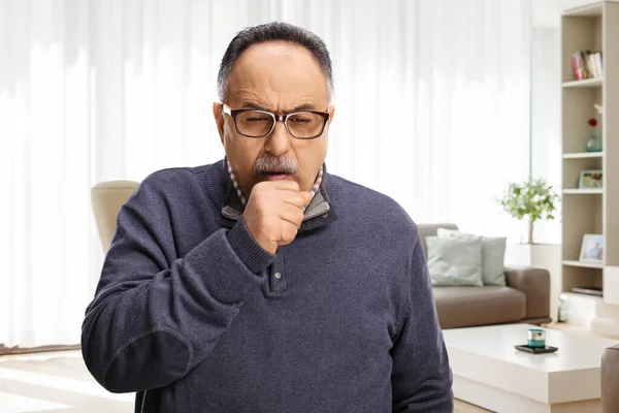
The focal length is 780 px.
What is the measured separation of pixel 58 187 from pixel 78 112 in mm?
539

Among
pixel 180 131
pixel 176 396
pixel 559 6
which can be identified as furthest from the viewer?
pixel 559 6

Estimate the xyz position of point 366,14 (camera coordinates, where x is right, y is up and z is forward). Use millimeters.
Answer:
(470, 1570, 6430)

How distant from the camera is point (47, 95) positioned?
5297mm

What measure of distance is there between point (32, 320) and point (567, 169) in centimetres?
434

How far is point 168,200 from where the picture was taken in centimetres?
112

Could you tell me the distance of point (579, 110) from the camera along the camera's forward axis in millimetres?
6520

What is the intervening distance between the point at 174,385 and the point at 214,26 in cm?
508

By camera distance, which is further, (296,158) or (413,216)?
(413,216)

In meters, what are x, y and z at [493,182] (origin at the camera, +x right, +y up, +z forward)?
(1.65, 0.22, 7.04)

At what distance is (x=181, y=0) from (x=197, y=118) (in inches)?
34.0

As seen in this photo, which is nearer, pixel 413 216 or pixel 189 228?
pixel 189 228

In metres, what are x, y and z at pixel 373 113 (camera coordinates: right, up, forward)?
(0.53, 0.77, 6.43)

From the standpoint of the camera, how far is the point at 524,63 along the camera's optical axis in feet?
23.3

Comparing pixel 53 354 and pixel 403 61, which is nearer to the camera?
pixel 53 354

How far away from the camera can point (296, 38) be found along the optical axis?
109cm

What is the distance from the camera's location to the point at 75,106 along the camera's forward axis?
539cm

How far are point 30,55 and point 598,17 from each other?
4.49m

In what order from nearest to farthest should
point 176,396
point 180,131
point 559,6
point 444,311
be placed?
point 176,396 < point 444,311 < point 180,131 < point 559,6

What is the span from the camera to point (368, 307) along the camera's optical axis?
1.12 m

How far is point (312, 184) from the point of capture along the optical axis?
113 centimetres

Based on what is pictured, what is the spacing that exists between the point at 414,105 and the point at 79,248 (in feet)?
9.78

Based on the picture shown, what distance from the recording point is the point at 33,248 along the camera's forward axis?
5277 mm
